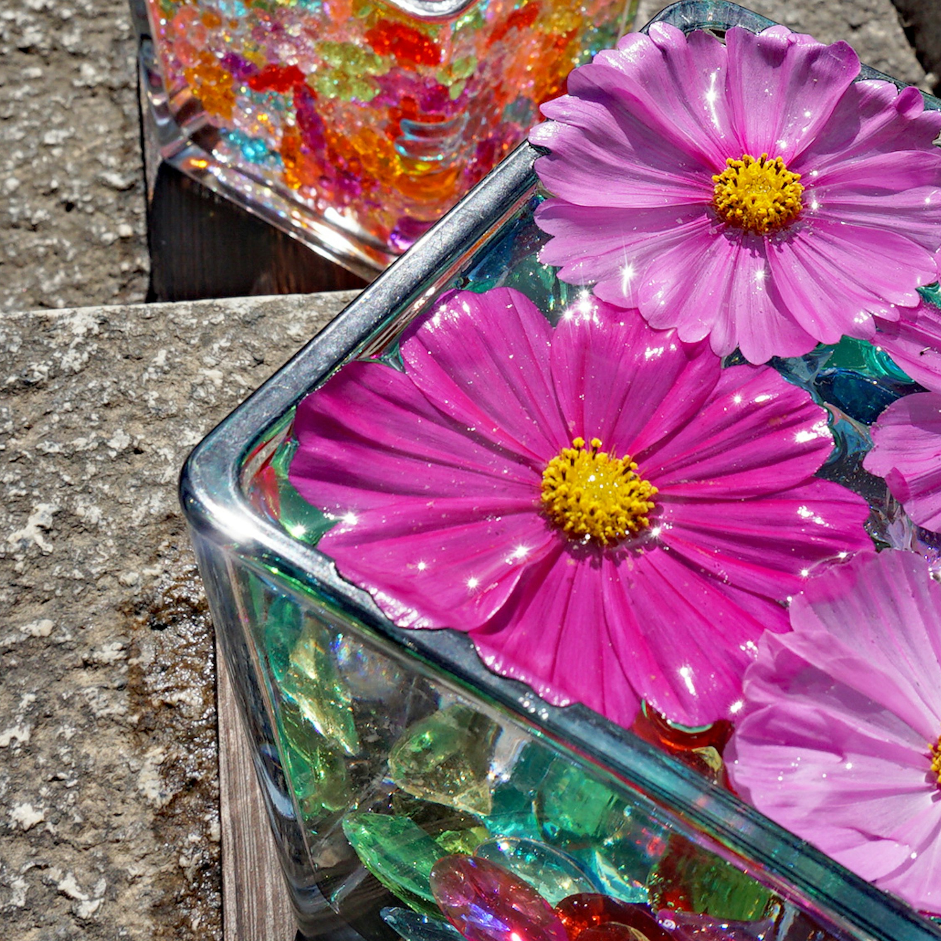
Q1. How far away from the viewer does the magenta cosmos flower at pixel x=578, y=499 sit (centimetres)?
A1. 32.1 cm

Q2. Depth estimate for the glass container rim at pixel x=756, y=838, please. I need it in centimetres.
A2. 30.0 cm

Q3. What is the direct line distance between the green glass bead at pixel x=320, y=689 and the glass container rim at pixel x=756, y=838 (centimetres)?
A3. 8.1 cm

Q4. I want to know how far the green glass bead at pixel x=320, y=689 is from the camera. I need it in centimetres.
A4. 34.8 cm

Q5. Judging from the image, how far is the magenta cosmos flower at pixel x=578, y=499 from the point at x=417, y=275 (centimetres)?
A5. 5.0 cm

Q6. Check which of the point at x=417, y=275 and the point at x=24, y=366 is farther from the camera.
A6. The point at x=24, y=366

Q7. From where this photo was taken, how far away is the point at x=241, y=477 (centimetres)?
A7. 32.5 cm

Q8. How far off is the point at x=829, y=666 from whoever took this picture (centimetres)?
A8. 31.0 cm

